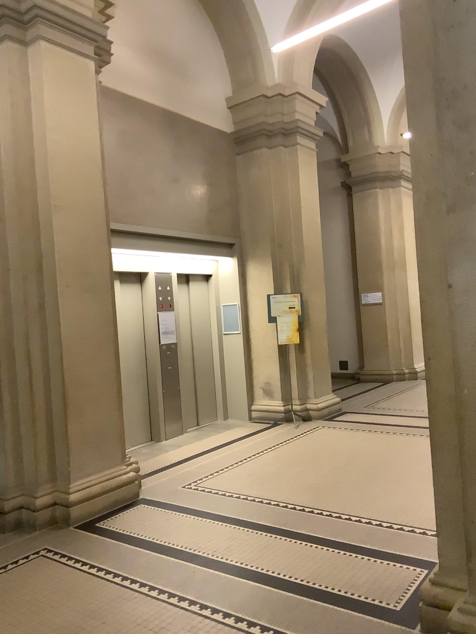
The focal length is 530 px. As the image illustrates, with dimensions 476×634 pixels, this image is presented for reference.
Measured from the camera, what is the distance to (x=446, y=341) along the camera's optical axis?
7.95 ft

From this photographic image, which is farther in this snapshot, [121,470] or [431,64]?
[121,470]

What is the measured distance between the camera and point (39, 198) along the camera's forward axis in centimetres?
426

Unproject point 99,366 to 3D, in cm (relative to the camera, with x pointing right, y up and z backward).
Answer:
(-120, -49, -458)

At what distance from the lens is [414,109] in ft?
8.00

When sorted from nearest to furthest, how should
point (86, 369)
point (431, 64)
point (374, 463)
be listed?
point (431, 64)
point (86, 369)
point (374, 463)

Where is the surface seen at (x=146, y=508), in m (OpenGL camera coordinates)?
(-0.75, -1.63, -4.36)

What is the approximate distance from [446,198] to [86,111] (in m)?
3.56

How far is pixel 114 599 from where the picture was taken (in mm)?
2975

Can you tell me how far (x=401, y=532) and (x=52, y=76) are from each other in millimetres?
4391

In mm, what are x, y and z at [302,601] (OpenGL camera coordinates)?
(349, -1555, -2811)

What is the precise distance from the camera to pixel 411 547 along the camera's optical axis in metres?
3.31

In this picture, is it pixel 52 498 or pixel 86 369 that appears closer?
pixel 52 498

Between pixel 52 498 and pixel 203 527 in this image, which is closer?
pixel 203 527

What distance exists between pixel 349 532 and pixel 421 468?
57.6 inches

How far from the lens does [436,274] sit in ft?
7.96

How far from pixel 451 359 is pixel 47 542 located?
311 centimetres

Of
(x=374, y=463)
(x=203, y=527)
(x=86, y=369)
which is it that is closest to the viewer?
(x=203, y=527)

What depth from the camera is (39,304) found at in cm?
432

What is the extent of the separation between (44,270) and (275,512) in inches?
104

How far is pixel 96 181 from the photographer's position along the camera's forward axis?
4.73 meters

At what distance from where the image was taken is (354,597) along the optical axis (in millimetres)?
2809

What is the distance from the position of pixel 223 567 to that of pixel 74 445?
69.6 inches
